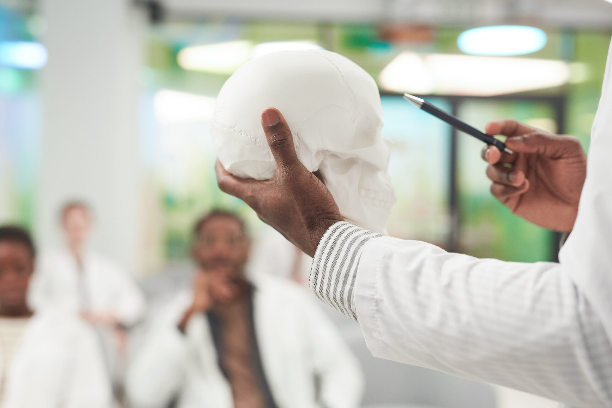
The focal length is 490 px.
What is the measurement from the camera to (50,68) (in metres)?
4.12

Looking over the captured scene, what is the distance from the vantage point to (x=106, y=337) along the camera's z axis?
262cm

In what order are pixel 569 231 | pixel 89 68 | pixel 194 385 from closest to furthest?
1. pixel 569 231
2. pixel 194 385
3. pixel 89 68

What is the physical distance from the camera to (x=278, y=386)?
213 centimetres

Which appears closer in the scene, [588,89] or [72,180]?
[72,180]

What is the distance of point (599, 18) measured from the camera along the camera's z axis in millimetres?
4941

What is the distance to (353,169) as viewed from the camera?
917 millimetres

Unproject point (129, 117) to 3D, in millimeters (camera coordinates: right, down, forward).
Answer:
(-1621, -798, 4547)

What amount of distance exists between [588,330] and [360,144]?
503mm

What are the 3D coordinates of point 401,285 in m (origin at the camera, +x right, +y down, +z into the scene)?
(0.11, 0.09, 0.57)

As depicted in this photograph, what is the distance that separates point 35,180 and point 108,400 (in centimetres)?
299

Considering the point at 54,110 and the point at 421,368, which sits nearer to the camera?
the point at 421,368

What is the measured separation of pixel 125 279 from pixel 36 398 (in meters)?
2.14

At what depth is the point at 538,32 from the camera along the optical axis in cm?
482

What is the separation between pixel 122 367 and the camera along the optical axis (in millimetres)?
3041

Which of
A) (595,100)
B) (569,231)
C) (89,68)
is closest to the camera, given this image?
(569,231)

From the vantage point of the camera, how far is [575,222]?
0.54 meters

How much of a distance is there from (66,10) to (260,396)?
142 inches

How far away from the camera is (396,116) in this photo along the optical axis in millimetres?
5027

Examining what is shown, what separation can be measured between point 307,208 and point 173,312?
1839mm

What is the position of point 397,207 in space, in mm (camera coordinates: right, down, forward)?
(928, 39, 5035)

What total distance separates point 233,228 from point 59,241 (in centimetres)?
254

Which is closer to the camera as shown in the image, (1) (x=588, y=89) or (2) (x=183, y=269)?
(2) (x=183, y=269)
